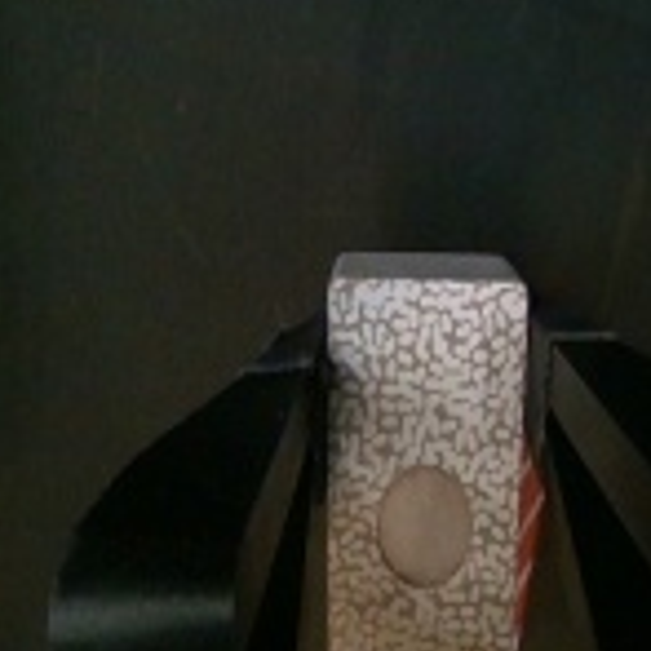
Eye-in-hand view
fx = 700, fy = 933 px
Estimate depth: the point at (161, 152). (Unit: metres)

0.195 meters.

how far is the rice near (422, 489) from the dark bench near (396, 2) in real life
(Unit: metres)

0.091 meters.

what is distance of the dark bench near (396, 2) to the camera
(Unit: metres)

0.166 meters.

